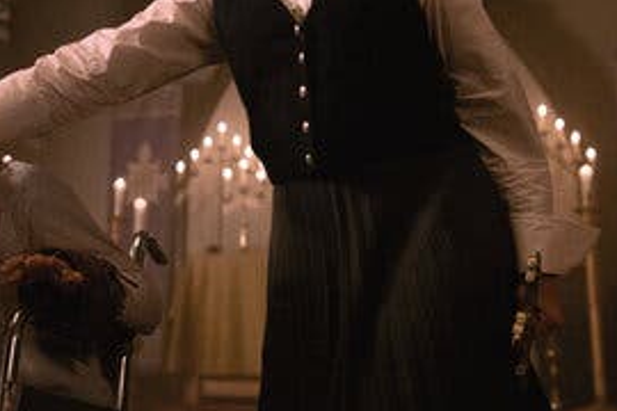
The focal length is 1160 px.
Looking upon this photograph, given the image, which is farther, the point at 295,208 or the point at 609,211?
the point at 609,211

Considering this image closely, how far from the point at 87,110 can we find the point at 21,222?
0.22 meters

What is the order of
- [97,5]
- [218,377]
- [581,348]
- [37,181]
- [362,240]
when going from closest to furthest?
[362,240] → [37,181] → [218,377] → [581,348] → [97,5]

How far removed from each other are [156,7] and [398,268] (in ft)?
1.85

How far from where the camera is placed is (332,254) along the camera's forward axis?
4.93 ft

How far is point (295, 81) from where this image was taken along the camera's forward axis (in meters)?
1.53

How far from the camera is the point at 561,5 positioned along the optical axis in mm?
7632

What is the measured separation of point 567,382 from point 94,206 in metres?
3.36

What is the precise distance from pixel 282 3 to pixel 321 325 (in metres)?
0.44

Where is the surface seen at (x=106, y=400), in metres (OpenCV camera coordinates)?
(-0.33, 0.32, 1.88)

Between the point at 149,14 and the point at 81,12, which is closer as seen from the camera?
the point at 149,14

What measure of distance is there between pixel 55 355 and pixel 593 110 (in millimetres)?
6118

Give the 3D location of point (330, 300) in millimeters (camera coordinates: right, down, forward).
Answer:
(26, 119, 1492)

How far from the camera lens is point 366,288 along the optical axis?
1.47m

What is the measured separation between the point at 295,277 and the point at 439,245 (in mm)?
201

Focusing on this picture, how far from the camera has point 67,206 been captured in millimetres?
1817

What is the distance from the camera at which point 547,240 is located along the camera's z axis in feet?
4.76

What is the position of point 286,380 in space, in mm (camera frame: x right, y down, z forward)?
(-29, 221, 1500)

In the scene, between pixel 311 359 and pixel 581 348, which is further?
pixel 581 348

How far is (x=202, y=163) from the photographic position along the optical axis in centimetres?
785

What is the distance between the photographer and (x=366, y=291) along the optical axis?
147cm

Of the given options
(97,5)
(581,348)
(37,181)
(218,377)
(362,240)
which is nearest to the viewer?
(362,240)

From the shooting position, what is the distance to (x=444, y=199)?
146 centimetres
